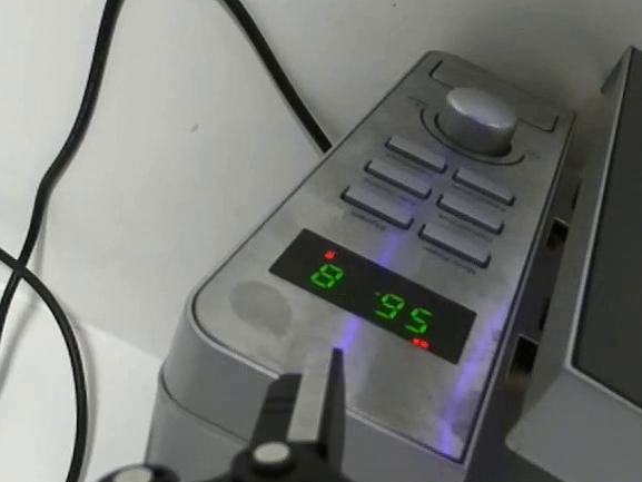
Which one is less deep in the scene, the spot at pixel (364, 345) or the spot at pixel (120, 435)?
Should be the spot at pixel (364, 345).

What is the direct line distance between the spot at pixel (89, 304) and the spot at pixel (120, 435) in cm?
Roughly 10.4 cm in a straight line.

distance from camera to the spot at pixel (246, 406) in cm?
Approximately 18.2 cm.

